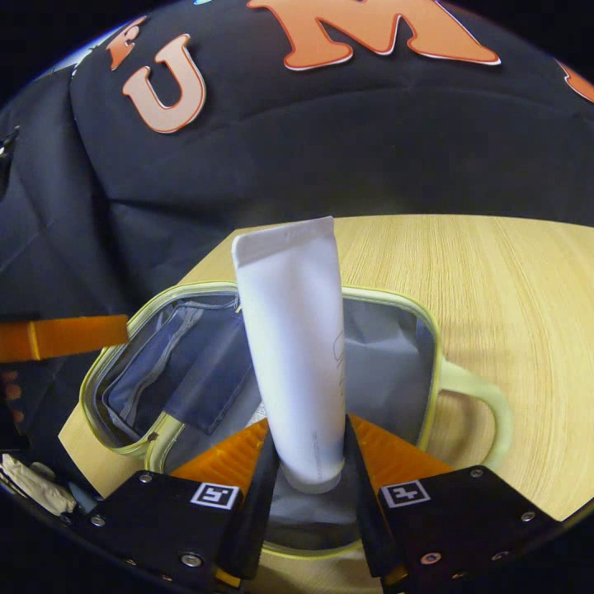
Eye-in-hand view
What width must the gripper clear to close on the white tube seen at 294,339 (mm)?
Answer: 35 millimeters
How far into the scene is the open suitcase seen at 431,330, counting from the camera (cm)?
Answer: 21.1 centimeters
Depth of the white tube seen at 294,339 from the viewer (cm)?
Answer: 8.7 centimeters
